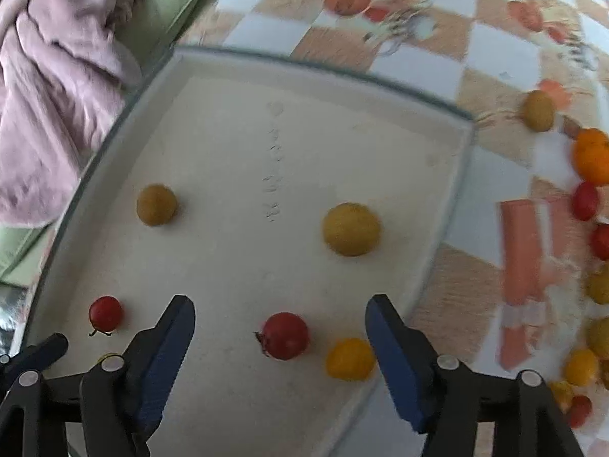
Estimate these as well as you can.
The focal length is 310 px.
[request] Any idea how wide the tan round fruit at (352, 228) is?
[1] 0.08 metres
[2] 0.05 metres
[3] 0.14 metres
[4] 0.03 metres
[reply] 4
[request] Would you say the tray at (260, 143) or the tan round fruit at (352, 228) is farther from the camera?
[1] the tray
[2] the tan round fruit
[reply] 1
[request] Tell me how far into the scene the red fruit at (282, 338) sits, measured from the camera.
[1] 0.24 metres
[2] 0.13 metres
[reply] 2
